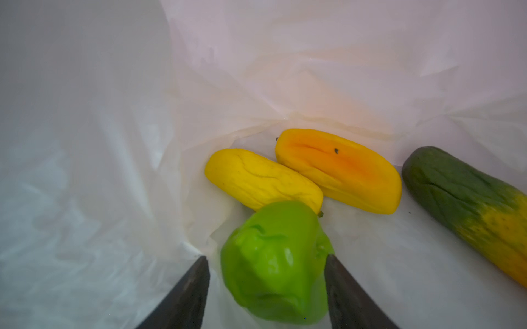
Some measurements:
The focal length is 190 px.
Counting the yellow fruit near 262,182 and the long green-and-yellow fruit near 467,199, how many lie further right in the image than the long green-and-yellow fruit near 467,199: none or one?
none
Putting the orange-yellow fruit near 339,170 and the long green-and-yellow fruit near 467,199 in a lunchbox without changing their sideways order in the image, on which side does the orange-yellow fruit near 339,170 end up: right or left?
left
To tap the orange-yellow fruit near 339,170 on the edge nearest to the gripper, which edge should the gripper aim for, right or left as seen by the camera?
left
